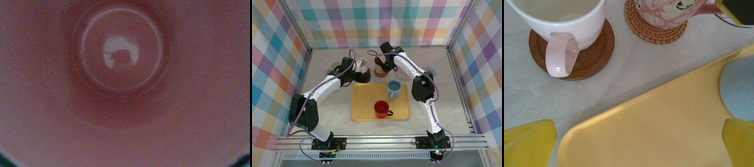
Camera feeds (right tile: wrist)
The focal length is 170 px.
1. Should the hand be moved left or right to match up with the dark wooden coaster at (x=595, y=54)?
Left.
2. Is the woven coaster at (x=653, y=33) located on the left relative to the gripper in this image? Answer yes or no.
No.
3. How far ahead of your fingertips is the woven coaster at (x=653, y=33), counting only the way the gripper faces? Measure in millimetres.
About 186 millimetres.
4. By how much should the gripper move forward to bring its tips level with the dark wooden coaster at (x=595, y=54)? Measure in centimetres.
About 14 centimetres.
